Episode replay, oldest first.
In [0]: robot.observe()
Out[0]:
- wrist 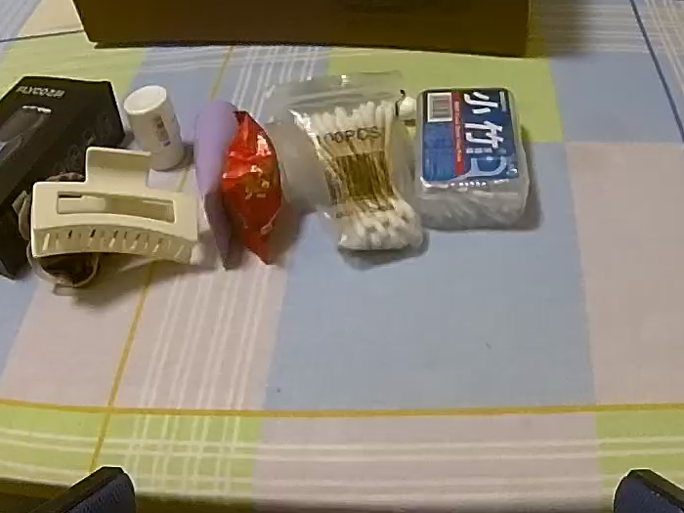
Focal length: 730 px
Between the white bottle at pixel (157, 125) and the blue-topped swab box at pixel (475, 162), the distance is 7 inches.
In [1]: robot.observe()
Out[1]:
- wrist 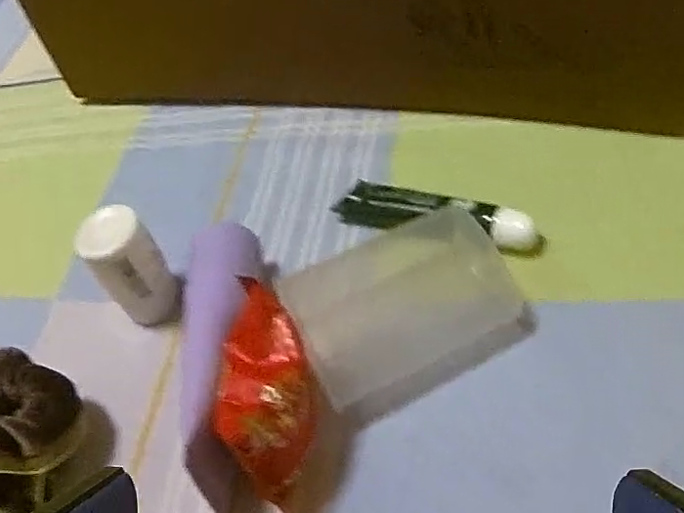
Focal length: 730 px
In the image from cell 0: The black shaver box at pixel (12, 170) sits 15 inches from the camera.
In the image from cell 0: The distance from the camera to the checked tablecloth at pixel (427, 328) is 13 inches.
